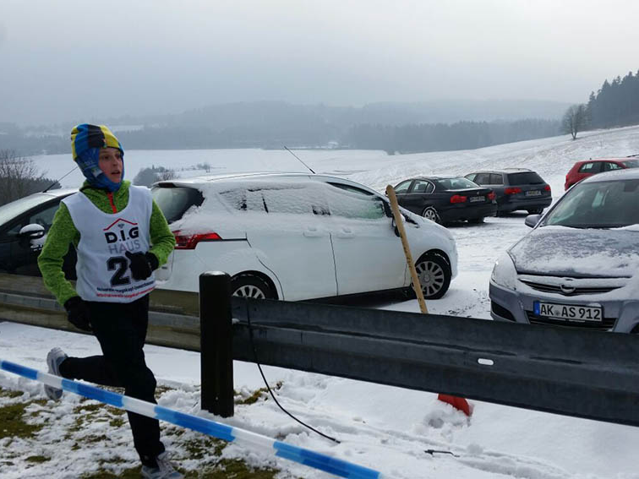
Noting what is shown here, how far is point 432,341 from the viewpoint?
11.1ft

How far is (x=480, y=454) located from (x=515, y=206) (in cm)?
1682

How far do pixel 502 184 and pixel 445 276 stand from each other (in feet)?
40.6

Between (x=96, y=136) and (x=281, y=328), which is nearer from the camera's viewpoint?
(x=96, y=136)

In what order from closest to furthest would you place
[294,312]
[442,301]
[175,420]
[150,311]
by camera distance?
[175,420] < [294,312] < [150,311] < [442,301]

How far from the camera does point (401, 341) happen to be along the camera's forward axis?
137 inches

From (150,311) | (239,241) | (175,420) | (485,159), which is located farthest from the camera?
(485,159)

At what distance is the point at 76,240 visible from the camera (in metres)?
3.36

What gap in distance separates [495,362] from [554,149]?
6996 cm

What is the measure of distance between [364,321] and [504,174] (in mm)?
17479

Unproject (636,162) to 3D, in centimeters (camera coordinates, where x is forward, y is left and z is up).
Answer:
(2009, -987, 240)

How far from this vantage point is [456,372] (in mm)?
3327

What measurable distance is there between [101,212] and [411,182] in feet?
52.8

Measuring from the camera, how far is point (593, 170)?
22.0m

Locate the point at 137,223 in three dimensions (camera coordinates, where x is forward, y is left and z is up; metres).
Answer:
(3.42, 0.96, 0.08)

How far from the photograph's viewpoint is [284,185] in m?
7.27

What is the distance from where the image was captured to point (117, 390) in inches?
192

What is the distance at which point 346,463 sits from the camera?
8.39 ft

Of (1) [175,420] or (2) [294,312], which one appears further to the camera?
(2) [294,312]

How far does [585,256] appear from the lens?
5.23 meters

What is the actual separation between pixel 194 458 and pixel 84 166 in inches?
67.9

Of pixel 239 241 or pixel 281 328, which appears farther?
pixel 239 241

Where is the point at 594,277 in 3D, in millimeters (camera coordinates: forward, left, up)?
(4910, -2096, -290)
